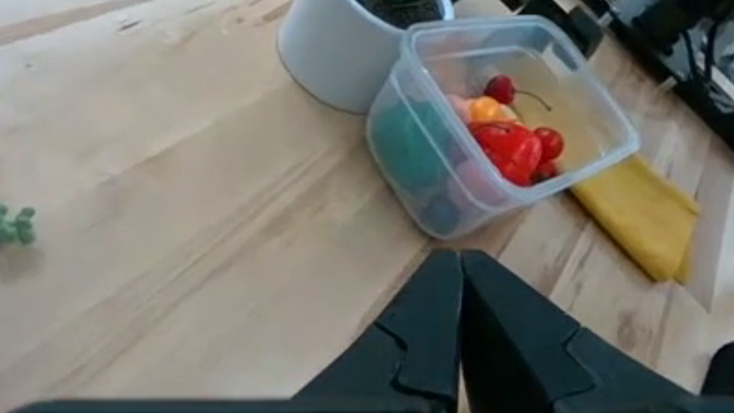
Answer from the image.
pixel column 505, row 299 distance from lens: 8.3cm
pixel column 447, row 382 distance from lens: 6.2cm
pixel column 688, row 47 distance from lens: 69.8cm
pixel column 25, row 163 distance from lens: 28.5cm
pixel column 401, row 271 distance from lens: 35.7cm
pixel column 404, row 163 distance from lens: 36.0cm
